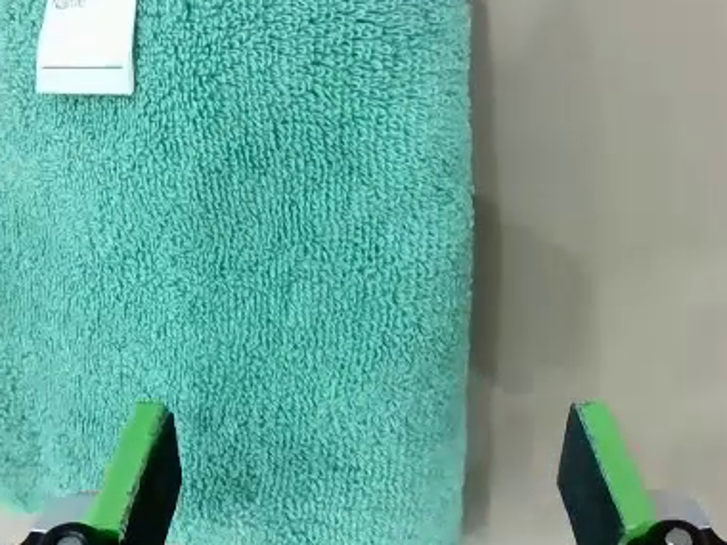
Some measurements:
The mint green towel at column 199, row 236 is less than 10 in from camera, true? Yes.
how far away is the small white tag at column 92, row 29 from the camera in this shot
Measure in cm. 14.3 cm.
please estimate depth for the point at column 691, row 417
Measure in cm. 15.7 cm.
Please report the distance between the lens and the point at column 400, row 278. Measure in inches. 5.6 in.
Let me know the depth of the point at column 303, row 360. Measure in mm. 153 mm.
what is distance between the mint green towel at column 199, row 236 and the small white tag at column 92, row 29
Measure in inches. 2.1 in.
